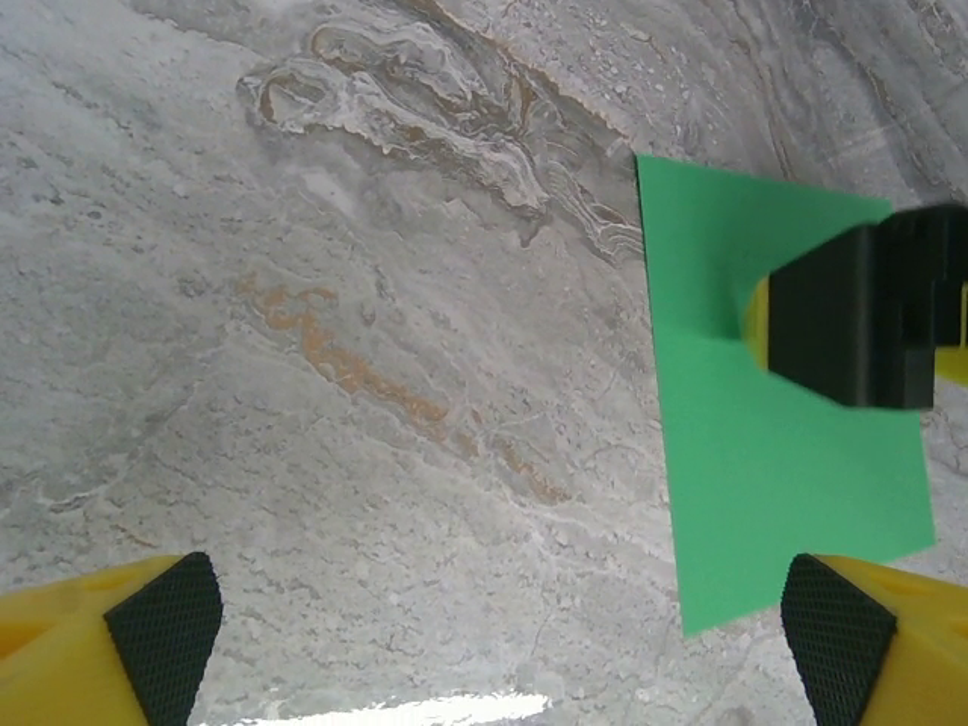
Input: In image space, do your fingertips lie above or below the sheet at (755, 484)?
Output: The fingertips appear below the sheet at (755, 484) in the picture.
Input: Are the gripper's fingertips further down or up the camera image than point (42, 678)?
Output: The gripper's fingertips are further up in the camera image.
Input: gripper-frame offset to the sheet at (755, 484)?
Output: It's 11.0 centimetres to the right, 8.4 centimetres down and 13.8 centimetres forward.
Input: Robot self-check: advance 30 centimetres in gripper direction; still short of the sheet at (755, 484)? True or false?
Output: False.
